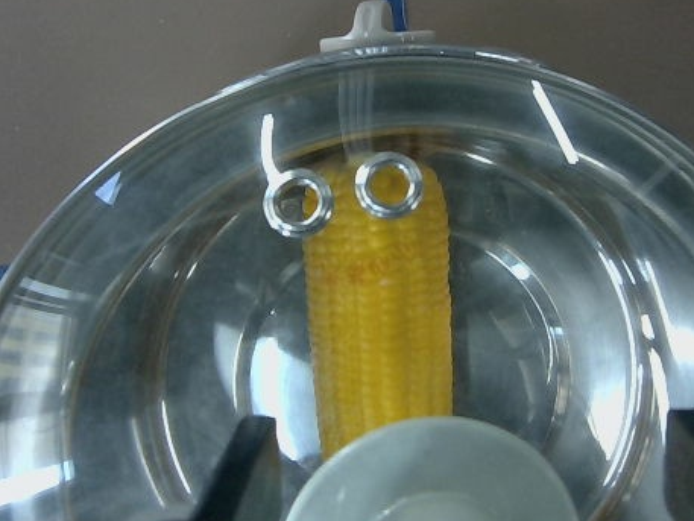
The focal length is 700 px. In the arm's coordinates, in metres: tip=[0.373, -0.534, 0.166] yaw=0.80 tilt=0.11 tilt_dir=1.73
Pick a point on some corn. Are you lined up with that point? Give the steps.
Corn: at (378, 306)
Going straight down, the gripper lands at: (468, 432)
Offset right in the image: about -0.019 m
Offset up in the image: about 0.015 m
Image right, in the arm's axes = (cos(yaw), sin(yaw)) = (cos(0.80), sin(0.80)) = (0.697, 0.717)
Image up, in the arm's axes = (-sin(yaw), cos(yaw)) = (-0.717, 0.697)
Move = offset right * image right + offset up * image up = -0.019 * (0.697, 0.717) + 0.015 * (-0.717, 0.697) = (-0.024, -0.003) m
Target = tip + move = (0.373, -0.534) + (-0.024, -0.003) = (0.349, -0.537) m
Distance to move = sqrt((-0.024)^2 + (-0.003)^2) = 0.024 m
Lined up (within 0.02 m)? 0.024 >= 0.02, so no
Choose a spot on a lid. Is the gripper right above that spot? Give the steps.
Lid: at (626, 293)
Going straight down, the gripper lands at: (468, 432)
Offset right in the image: about 0.072 m
Offset up in the image: about 0.013 m
Image right, in the arm's axes = (cos(yaw), sin(yaw)) = (cos(0.80), sin(0.80)) = (0.697, 0.717)
Image up, in the arm's axes = (-sin(yaw), cos(yaw)) = (-0.717, 0.697)
Move = offset right * image right + offset up * image up = 0.072 * (0.697, 0.717) + 0.013 * (-0.717, 0.697) = (0.041, 0.061) m
Target = tip + move = (0.373, -0.534) + (0.041, 0.061) = (0.414, -0.473) m
Distance to move = sqrt(0.041^2 + 0.061^2) = 0.073 m
Lined up (within 0.02 m)? 0.073 >= 0.02, so no
